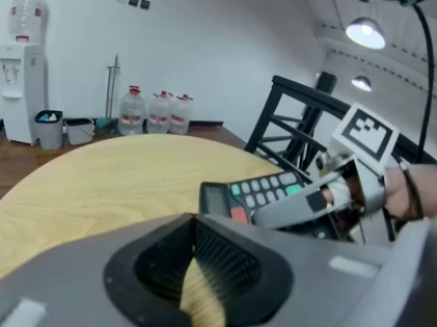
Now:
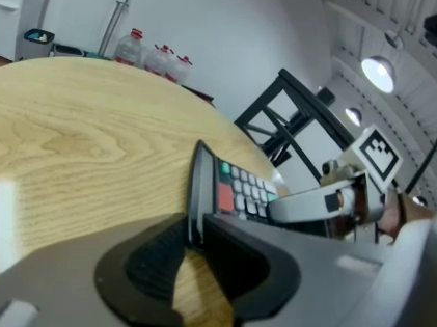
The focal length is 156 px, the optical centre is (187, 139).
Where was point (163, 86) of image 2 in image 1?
[168, 143]
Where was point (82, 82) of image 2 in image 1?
[100, 168]
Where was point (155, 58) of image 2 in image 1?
[157, 105]
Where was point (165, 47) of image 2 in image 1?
[163, 92]
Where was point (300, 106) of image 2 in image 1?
[305, 101]
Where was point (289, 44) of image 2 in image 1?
[273, 45]
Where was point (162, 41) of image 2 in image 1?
[159, 88]
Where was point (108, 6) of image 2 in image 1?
[101, 73]
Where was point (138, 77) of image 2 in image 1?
[145, 143]
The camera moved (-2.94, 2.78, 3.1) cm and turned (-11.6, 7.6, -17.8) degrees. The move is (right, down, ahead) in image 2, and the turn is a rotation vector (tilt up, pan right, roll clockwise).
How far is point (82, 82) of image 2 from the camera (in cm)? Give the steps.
In image 1: (100, 168)
Lens distortion: too large to triangulate
Depth by eye ≈ 17.4 cm
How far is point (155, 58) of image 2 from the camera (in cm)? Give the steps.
In image 1: (157, 105)
Lens distortion: too large to triangulate
Depth by eye ≈ 150.9 cm
